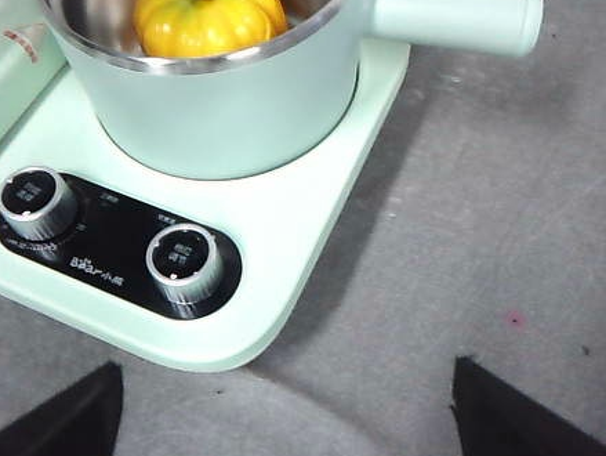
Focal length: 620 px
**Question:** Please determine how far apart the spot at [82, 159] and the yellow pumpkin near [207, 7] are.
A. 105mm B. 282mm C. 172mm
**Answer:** A

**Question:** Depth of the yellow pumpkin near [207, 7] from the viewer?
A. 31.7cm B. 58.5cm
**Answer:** A

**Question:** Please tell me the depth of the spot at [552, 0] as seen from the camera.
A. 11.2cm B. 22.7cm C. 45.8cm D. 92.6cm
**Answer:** C

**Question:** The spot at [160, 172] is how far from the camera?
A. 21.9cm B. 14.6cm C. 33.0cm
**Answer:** C

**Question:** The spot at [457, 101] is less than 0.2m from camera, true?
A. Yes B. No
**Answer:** B

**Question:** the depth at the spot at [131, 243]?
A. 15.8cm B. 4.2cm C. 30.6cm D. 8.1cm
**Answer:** C

